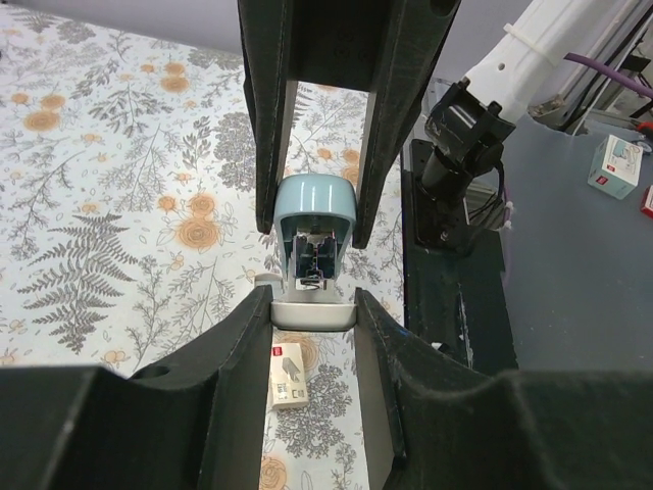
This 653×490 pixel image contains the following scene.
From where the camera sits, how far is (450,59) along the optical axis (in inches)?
27.24

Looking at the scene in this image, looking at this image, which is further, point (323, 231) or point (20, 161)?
point (20, 161)

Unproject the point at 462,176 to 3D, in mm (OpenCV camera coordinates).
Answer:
(177, -89, 490)

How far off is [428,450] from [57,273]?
42.3 cm

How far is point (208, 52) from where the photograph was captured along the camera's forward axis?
2.139 feet

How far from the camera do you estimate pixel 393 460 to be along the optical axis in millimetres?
72

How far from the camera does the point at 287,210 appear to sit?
0.13m

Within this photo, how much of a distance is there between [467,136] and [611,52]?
0.40 metres

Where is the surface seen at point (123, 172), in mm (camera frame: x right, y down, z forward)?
(-231, -91, 473)

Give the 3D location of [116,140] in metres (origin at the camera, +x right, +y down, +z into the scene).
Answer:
(-0.254, -0.136, 0.501)

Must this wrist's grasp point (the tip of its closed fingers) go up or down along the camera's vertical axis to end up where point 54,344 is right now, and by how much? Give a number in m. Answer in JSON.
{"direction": "down", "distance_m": 0.066}

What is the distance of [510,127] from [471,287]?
0.18 metres

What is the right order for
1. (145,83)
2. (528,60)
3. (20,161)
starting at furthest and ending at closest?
1. (145,83)
2. (20,161)
3. (528,60)

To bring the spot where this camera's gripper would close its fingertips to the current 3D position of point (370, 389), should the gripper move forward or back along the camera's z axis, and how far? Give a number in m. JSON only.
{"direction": "back", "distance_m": 0.048}

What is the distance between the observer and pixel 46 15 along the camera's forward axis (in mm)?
632

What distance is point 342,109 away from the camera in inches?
24.54

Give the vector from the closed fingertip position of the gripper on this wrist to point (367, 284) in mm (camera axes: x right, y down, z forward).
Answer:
(55, 21, 291)

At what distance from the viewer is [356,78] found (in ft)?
0.57

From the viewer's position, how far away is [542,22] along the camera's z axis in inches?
14.70

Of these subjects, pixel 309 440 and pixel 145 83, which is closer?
pixel 309 440

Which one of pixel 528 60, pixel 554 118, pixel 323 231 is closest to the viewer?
pixel 323 231

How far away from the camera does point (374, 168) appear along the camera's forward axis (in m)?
0.13

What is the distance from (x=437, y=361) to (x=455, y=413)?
0.116 feet

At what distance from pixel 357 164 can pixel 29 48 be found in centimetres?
50.8

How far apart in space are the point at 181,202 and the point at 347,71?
337 mm

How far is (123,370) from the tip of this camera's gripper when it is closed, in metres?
0.27
